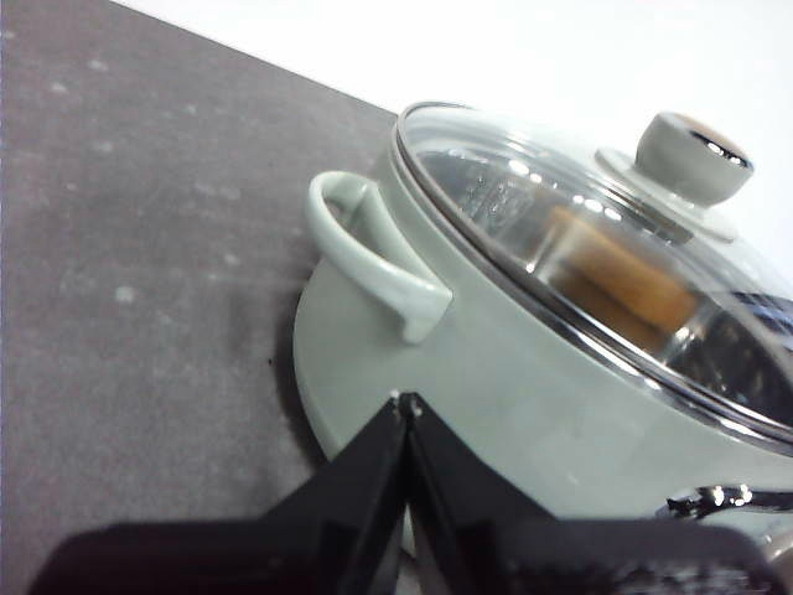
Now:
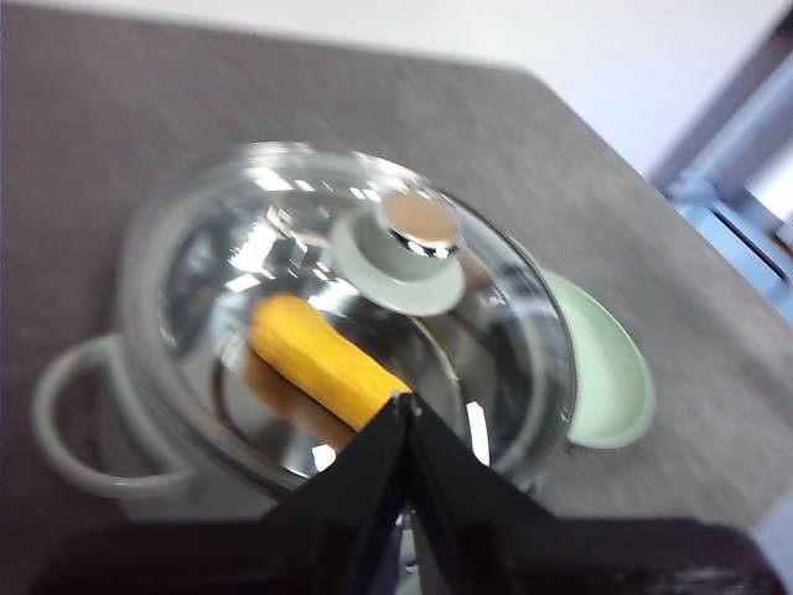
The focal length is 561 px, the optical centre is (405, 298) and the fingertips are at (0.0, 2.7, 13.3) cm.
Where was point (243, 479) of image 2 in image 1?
[530, 303]
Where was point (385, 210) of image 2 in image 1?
[676, 116]
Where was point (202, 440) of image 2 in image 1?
[481, 252]
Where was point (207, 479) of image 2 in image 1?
[468, 310]
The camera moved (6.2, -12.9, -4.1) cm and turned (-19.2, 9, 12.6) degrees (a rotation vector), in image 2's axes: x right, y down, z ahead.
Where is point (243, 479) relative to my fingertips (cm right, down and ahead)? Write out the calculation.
Match in image 1: (530, 303)
Lens distortion: small
Without the rotation = (530, 303) rotated by (19.2, -9, -12.6) degrees = (421, 92)
Disparity in y = 92 - 479 = -387 px
Pixels from centre = 92 - 298 = -206 px
Depth = (focal length × move down - pixels from centre × move ahead) / disparity = (561 × (-12.9) - (-206) × (-4.1)) / (-387) = (-7236.9 - 844.6) / (-387) = -8081.5 / (-387) = 20.9 cm
Right of the camera = (x - centre x) × depth / focal length = (243 - 405) × 20.9 / 561 = -6.0 cm
Down from the camera = (y - centre y) × depth / focal length = (479 - 298) × 20.9 / 561 = 6.7 cm
From the fingertips = (right, down, depth) - fingertips = (-6.0, 6.7, 20.9) - (0.0, 2.7, 13.3) = (-6.0, 4.0, 7.6) cm
Is that point where the fingertips would close? no
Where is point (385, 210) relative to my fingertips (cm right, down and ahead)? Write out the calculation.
Match in image 1: (676, 116)
Lens distortion: small
Without the rotation = (676, 116) rotated by (19.2, -9, -12.6) degrees = (543, -164)
Disparity in y = -164 - 210 = -374 px
Pixels from centre = -164 - 298 = -462 px
Depth = (focal length × move down - pixels from centre × move ahead) / disparity = (561 × (-12.9) - (-462) × (-4.1)) / (-374) = (-7236.9 - 1894.2) / (-374) = -9131.1 / (-374) = 24.4 cm
Right of the camera = (x - centre x) × depth / focal length = (385 - 405) × 24.4 / 561 = -0.9 cm
Down from the camera = (y - centre y) × depth / focal length = (210 - 298) × 24.4 / 561 = -3.8 cm
From the fingertips = (right, down, depth) - fingertips = (-0.9, -3.8, 24.4) - (0.0, 2.7, 13.3) = (-0.9, -6.5, 11.1) cm
Is that point where the fingertips would close? no
